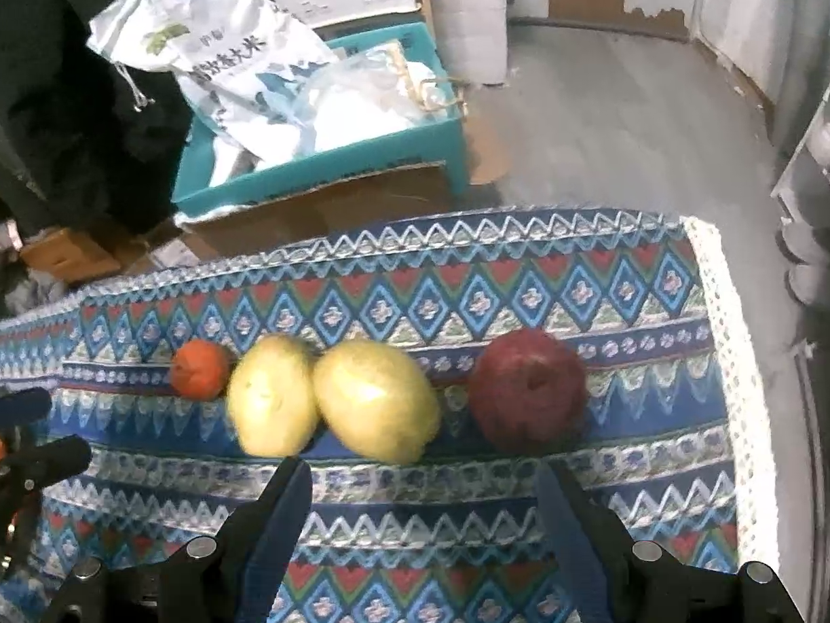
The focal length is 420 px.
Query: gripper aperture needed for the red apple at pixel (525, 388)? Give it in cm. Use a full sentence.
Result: The physical width of the red apple at pixel (525, 388) comes out to 6.4 centimetres.
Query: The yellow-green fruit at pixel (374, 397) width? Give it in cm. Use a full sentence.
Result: The real-world width of the yellow-green fruit at pixel (374, 397) is close to 6.1 centimetres.
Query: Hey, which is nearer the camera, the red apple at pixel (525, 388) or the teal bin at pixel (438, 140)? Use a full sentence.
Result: Of the two, the red apple at pixel (525, 388) and the teal bin at pixel (438, 140), the one nearest the camera is the red apple.
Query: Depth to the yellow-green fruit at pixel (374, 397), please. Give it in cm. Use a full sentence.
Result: Along the camera's viewing axis, the yellow-green fruit at pixel (374, 397) is 22.2 centimetres out.
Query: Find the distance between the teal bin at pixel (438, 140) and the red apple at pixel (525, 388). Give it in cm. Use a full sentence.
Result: The actual distance between the teal bin at pixel (438, 140) and the red apple at pixel (525, 388) is close to 31.7 centimetres.
